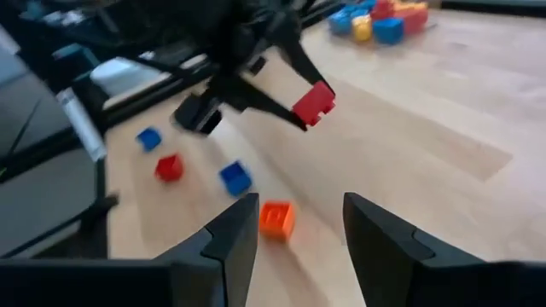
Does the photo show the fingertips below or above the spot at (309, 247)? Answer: above
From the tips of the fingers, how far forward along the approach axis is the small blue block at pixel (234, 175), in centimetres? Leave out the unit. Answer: 22.2
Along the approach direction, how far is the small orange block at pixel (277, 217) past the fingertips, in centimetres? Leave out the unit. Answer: 14.3
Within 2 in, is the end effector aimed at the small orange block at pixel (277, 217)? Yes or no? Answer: no
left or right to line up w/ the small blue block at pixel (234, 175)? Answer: left
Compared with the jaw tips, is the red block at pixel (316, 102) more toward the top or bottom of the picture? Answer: top
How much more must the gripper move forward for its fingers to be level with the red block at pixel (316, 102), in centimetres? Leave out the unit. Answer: 14.2
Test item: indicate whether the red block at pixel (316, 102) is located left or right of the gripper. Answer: right
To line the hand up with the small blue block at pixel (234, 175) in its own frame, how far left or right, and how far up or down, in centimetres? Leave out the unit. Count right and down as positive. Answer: [-6.2, 9.1]
